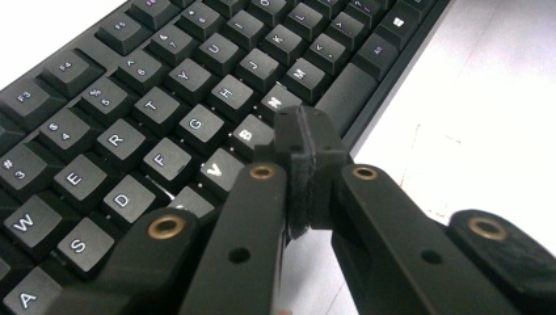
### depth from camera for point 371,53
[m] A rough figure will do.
That's 0.14 m.

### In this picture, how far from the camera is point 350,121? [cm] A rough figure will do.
Somewhere near 12 cm.

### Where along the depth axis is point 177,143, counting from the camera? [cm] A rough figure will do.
Somewhere near 11 cm.

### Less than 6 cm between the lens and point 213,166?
No

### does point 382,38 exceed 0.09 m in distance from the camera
Yes

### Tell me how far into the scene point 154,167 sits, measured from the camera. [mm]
It's about 103 mm away.

